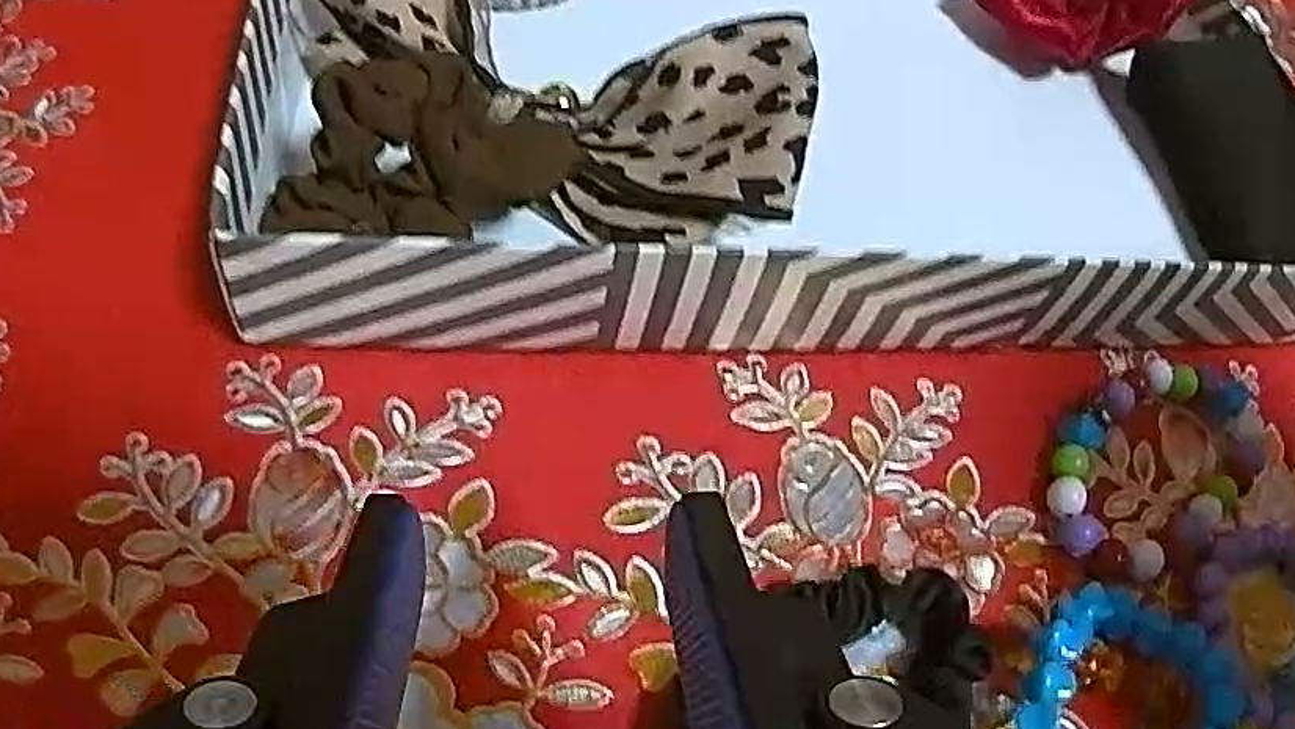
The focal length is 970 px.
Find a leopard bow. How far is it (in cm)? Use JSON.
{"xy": [690, 137], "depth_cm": 22.3}
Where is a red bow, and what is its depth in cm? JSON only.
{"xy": [1074, 2], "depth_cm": 29.8}
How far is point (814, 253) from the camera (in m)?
0.186
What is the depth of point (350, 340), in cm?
20.4
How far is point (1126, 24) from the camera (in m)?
0.285
